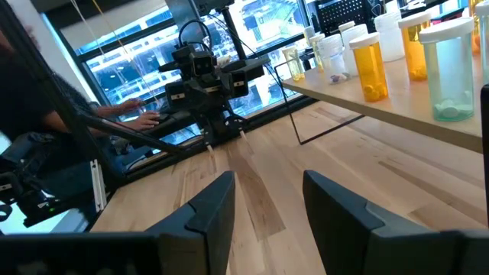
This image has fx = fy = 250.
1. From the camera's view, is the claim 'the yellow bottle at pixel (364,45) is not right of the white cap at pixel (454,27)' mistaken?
No.
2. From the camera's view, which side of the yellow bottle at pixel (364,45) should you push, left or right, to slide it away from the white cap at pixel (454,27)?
Right.
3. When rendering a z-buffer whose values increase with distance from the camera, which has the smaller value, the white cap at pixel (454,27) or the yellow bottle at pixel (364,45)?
The white cap.
